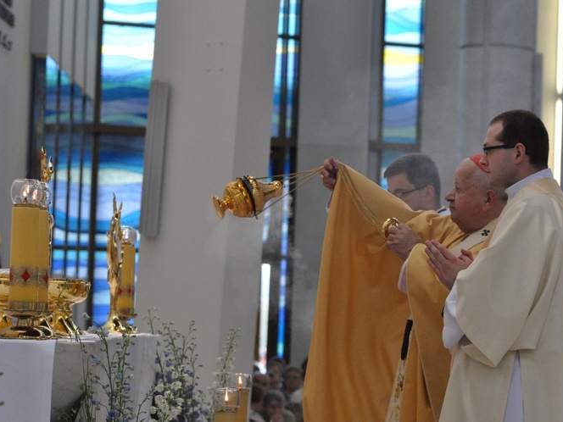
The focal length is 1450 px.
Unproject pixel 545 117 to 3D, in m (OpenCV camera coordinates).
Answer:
(2.01, -0.71, 11.07)

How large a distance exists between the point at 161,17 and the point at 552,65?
3.06 m

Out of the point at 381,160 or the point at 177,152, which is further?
the point at 381,160

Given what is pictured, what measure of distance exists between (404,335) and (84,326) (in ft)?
39.2

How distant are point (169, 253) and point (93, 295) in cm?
779

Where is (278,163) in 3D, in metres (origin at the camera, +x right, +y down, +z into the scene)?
(-0.03, -0.53, 16.45)

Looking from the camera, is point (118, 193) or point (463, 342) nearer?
point (463, 342)

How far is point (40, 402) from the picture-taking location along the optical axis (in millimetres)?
3269

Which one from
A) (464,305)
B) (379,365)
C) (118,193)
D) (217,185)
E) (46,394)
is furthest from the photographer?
(118,193)

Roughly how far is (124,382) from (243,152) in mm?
6140

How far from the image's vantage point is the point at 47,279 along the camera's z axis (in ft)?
12.4

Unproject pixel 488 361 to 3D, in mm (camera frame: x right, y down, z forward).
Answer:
(617, 448, 4325)

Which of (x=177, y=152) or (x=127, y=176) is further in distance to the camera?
(x=127, y=176)

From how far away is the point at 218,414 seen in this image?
4.68 metres

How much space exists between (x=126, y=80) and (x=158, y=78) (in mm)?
8430

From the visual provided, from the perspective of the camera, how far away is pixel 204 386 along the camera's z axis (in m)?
9.89

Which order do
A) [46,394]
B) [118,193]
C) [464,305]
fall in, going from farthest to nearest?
[118,193] > [464,305] > [46,394]

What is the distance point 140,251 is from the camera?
10.6 metres

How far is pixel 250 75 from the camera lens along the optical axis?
10039 millimetres

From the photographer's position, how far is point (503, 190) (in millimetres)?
5298

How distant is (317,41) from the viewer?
13.7 m

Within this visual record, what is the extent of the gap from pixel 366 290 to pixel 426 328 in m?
0.98

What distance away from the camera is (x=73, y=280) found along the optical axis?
168 inches
